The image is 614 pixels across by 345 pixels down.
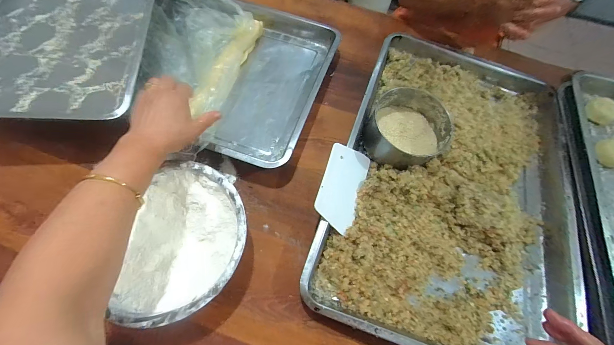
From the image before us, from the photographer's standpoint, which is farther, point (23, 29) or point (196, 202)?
point (23, 29)

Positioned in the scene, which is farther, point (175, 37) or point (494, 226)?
point (175, 37)

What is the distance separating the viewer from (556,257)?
1.389 ft

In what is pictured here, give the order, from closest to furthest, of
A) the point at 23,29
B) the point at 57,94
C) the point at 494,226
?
the point at 494,226 < the point at 57,94 < the point at 23,29

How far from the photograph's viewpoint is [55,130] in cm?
51.9

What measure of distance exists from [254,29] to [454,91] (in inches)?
17.75

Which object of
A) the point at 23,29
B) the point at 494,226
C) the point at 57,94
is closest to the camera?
the point at 494,226

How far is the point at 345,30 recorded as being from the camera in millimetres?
668

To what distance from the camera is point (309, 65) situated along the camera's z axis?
61.3 cm

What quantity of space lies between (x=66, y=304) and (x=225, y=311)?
229 millimetres

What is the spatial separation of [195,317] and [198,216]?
14.9 cm

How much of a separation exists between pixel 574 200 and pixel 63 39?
39.41 inches

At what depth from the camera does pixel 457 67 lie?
58.9cm

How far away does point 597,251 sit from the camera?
0.395 metres

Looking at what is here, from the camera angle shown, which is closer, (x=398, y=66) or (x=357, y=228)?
(x=357, y=228)

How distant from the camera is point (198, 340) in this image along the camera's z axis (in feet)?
1.277

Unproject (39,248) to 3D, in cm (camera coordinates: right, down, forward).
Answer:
(-22.6, 6.5, 22.7)

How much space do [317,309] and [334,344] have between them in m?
0.068

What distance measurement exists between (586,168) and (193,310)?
0.654 m

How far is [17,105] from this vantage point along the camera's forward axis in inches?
18.41

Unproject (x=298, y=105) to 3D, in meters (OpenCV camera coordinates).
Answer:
(-0.018, -0.138, 0.555)

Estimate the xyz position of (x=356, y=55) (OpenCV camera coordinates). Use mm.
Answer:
(120, -286, 655)

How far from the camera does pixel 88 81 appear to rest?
504mm
